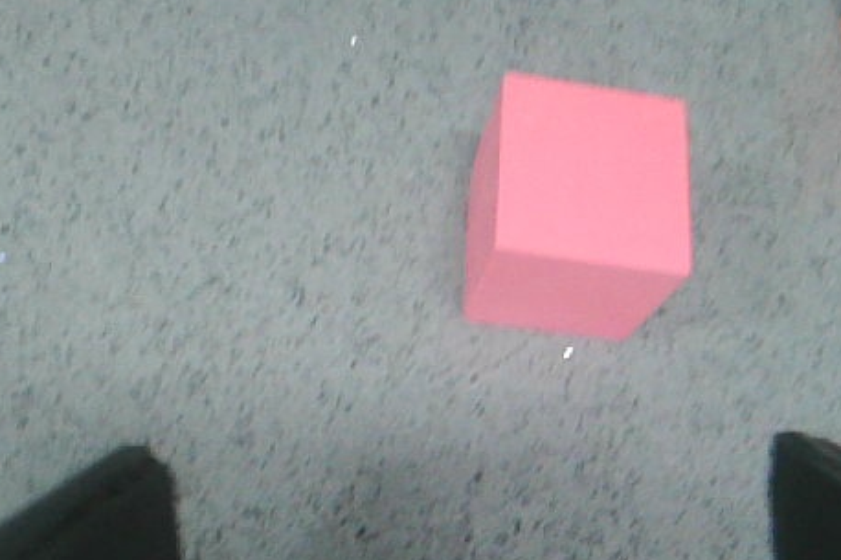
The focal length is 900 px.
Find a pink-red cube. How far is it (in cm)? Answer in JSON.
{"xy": [577, 224], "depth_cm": 26.4}
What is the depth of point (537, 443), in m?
0.299
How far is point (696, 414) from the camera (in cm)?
31.4
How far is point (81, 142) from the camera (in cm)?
31.1
